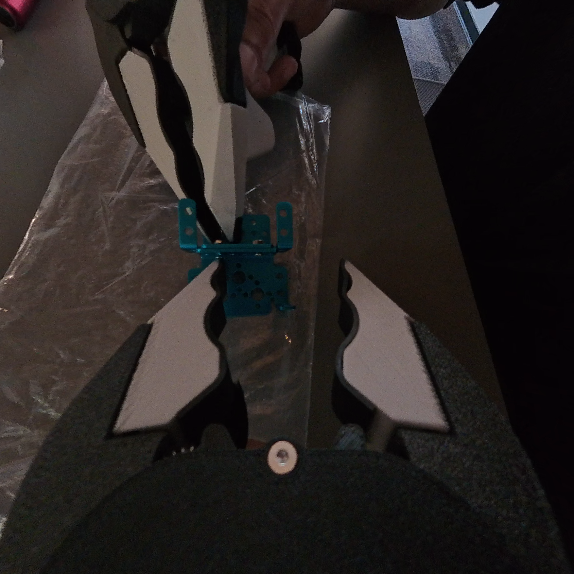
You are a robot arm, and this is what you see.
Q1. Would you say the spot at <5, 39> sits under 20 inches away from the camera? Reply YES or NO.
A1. YES

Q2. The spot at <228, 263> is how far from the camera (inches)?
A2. about 5.9 inches

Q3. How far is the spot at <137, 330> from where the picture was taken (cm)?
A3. about 8.7 centimetres

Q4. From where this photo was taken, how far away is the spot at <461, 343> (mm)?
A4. about 177 millimetres

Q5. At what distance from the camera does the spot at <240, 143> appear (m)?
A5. about 0.125 metres

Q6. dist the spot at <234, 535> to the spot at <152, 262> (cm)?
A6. about 14.9 centimetres

